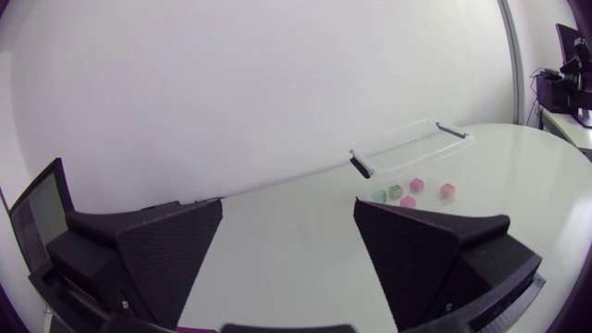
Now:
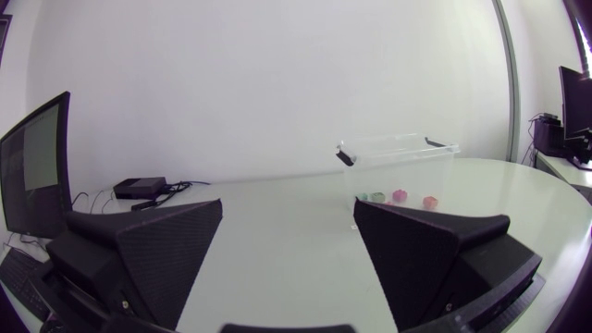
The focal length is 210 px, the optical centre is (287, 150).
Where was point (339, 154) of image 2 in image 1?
[352, 160]
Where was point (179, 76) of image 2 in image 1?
[167, 96]
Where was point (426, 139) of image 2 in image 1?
[438, 124]
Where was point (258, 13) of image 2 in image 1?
[235, 11]
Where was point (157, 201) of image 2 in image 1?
hidden
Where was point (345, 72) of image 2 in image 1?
[341, 58]
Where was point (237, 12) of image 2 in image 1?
[212, 15]
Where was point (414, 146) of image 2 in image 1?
[426, 133]
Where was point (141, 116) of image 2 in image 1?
[139, 144]
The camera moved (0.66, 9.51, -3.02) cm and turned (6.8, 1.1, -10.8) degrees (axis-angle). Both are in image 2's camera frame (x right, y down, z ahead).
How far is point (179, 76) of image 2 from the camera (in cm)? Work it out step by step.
In image 1: (167, 96)
Lens distortion: too large to triangulate
Depth by eye ≈ 72.9 cm
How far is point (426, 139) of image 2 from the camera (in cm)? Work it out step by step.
In image 1: (438, 124)
Lens distortion: too large to triangulate
Depth by eye ≈ 50.4 cm
